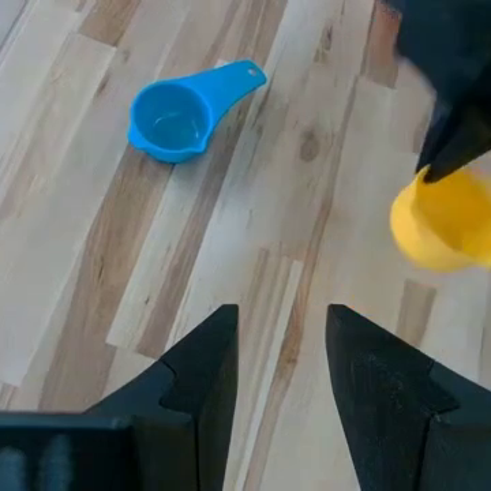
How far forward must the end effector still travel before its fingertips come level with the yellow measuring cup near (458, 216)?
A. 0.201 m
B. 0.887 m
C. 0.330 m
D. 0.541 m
A
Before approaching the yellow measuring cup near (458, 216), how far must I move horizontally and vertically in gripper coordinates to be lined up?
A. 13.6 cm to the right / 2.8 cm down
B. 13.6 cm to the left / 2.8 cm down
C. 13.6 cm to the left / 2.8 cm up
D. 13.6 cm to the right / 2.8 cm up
A
